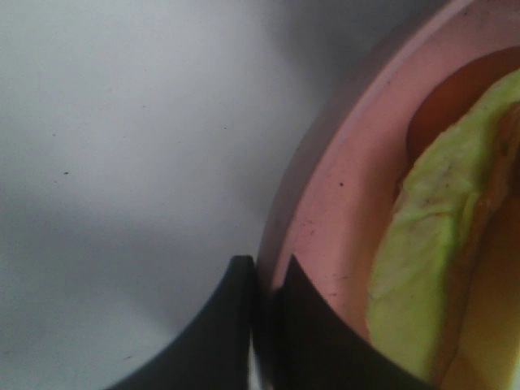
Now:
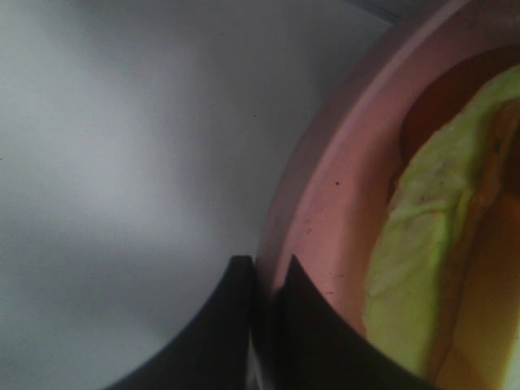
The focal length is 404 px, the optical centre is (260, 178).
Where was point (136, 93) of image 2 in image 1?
[317, 76]
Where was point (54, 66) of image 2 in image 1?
[270, 55]
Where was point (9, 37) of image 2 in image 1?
[246, 33]
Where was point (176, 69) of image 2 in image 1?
[346, 56]
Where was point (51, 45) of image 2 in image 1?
[271, 39]
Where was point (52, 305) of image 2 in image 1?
[246, 238]
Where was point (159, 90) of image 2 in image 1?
[332, 73]
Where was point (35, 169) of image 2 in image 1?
[249, 134]
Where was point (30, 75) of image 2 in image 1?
[255, 62]
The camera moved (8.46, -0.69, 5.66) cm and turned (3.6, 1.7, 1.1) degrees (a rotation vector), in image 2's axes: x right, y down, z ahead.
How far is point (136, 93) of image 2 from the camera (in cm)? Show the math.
In image 1: (317, 76)
Lens distortion: small
With the camera's turn undone = (317, 76) rotated by (-3.6, -1.7, -1.1) degrees = (302, 102)
Parallax in x = 302 − 136 = 166 px
Pixels from centre = 302 − 260 = 42 px
Depth = (focal length × move right − pixels from centre × move ahead) ÷ parallax = (404 × 8.46 − 42 × 5.66) ÷ 166 = (3417.84 − 237.72) ÷ 166 = 3180.12 ÷ 166 = 19.2 cm
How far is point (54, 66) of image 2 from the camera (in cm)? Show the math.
In image 1: (270, 55)
Lens distortion: small
With the camera's turn undone = (270, 55) rotated by (-3.6, -1.7, -1.1) degrees = (256, 82)
Parallax in x = 256 − 54 = 202 px
Pixels from centre = 256 − 260 = -4 px
Depth = (focal length × move right − pixels from centre × move ahead) ÷ parallax = (404 × 8.46 − (-4) × 5.66) ÷ 202 = (3417.84 − (-22.64)) ÷ 202 = 3440.48 ÷ 202 = 17.0 cm
